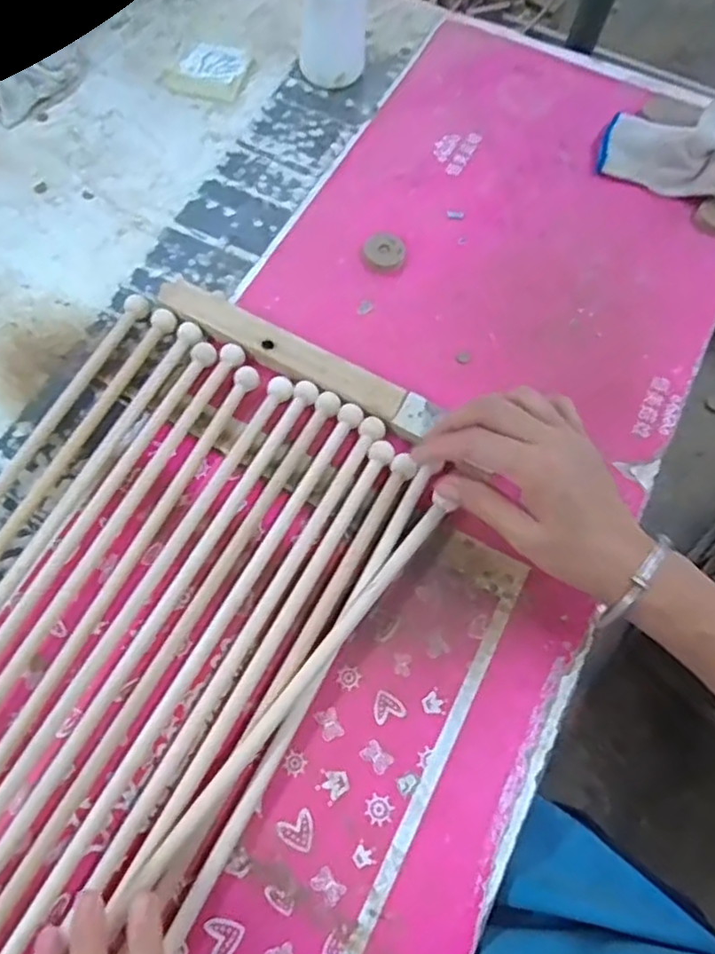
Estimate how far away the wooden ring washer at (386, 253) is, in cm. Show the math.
Edges: (360, 253), (406, 253)
Real span ≈ 3.9 cm
Span in the image = 406 - 360 = 46 px
Focal length ≈ 650 px
Depth = focal length · real span / span in the image = 650 · 3.9 / 46 = 55.1 cm
